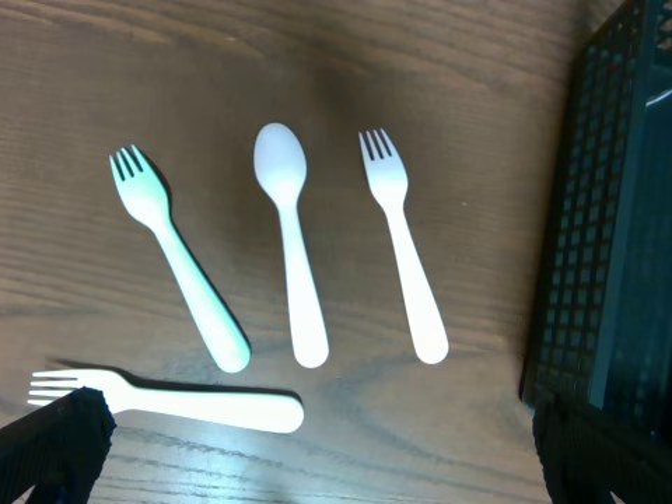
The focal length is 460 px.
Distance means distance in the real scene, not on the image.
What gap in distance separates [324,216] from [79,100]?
176 mm

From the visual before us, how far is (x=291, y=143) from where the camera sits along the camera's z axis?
0.970 feet

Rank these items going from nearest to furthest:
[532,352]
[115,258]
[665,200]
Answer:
[115,258] < [532,352] < [665,200]

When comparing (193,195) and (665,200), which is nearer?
(193,195)

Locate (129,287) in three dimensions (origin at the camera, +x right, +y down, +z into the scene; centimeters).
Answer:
(-13.0, 2.2, 27.9)

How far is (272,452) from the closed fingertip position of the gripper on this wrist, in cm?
21.1

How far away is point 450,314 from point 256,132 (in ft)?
0.578

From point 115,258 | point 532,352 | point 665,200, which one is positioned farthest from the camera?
point 665,200

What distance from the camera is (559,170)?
1.046 ft

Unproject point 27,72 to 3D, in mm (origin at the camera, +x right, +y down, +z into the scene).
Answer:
(-199, -116, 283)

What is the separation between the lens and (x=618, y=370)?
31.2 centimetres

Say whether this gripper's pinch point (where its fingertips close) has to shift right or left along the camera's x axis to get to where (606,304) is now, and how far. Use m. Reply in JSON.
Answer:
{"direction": "right", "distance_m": 0.143}

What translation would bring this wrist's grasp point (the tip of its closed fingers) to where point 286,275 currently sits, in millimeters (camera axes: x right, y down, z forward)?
(-27, -19, 198)

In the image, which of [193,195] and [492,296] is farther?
[492,296]

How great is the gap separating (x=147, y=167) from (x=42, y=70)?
0.315ft

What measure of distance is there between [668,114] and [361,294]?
0.843ft

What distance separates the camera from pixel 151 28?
297mm

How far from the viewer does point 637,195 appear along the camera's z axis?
1.060 feet

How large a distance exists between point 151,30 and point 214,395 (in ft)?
0.795

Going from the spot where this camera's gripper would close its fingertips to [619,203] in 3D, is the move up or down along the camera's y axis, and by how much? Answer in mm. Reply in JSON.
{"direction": "up", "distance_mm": 59}

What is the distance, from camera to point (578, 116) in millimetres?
308

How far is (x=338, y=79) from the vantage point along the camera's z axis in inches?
12.23

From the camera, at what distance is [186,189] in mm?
290

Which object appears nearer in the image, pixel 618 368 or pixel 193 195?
pixel 193 195

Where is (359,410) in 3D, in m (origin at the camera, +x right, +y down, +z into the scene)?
(0.015, 0.102, 0.292)

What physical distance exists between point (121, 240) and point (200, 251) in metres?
0.050

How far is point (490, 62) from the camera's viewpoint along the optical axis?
327 mm
